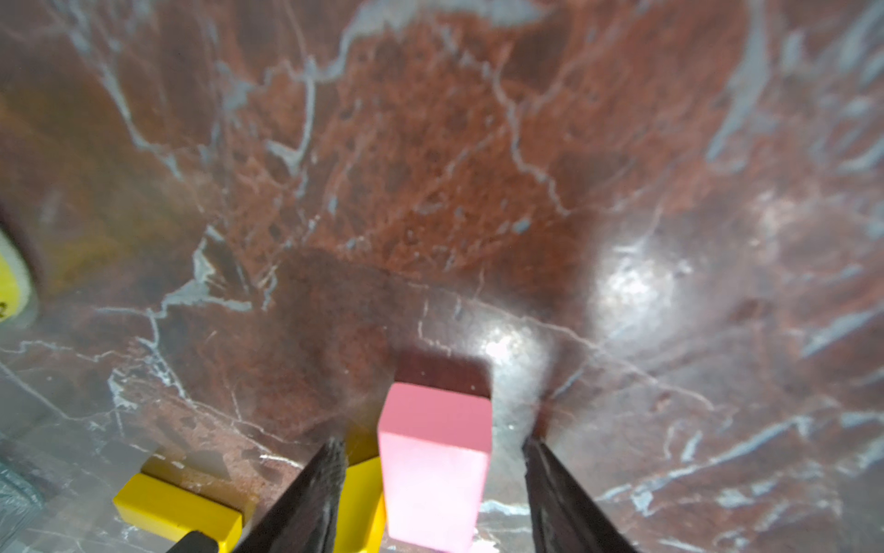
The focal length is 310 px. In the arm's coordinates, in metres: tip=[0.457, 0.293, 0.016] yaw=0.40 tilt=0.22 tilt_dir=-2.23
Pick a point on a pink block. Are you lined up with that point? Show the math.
Pink block: at (434, 427)
Where the gripper would land: (435, 453)
Error right in the image ≈ 0.001 m
Error up in the image ≈ 0.019 m
Image right, in the arm's axes = (cos(yaw), sin(yaw)) = (cos(0.40), sin(0.40)) = (0.921, 0.389)
Image up, in the arm's axes = (-sin(yaw), cos(yaw)) = (-0.389, 0.921)
Move = error right * image right + error up * image up = 0.001 * (0.921, 0.389) + 0.019 * (-0.389, 0.921) = (-0.006, 0.018) m
New position = tip + move = (0.457, 0.293) + (-0.006, 0.018) = (0.451, 0.311) m
Length of the move = sqrt((-0.006)^2 + 0.018^2) = 0.019 m
Lined up (within 0.02 m)? 0.019 < 0.02, so yes
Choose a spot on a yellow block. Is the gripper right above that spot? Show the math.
Yellow block: at (154, 505)
Where the gripper would land: (435, 453)
Error right in the image ≈ -0.144 m
Error up in the image ≈ -0.084 m
Image right, in the arm's axes = (cos(yaw), sin(yaw)) = (cos(0.40), sin(0.40)) = (0.921, 0.389)
Image up, in the arm's axes = (-sin(yaw), cos(yaw)) = (-0.389, 0.921)
Move = error right * image right + error up * image up = -0.144 * (0.921, 0.389) + (-0.084) * (-0.389, 0.921) = (-0.100, -0.133) m
New position = tip + move = (0.457, 0.293) + (-0.100, -0.133) = (0.357, 0.160) m
Length of the move = sqrt((-0.100)^2 + (-0.133)^2) = 0.166 m
Lined up (within 0.02 m)? 0.166 >= 0.02, so no
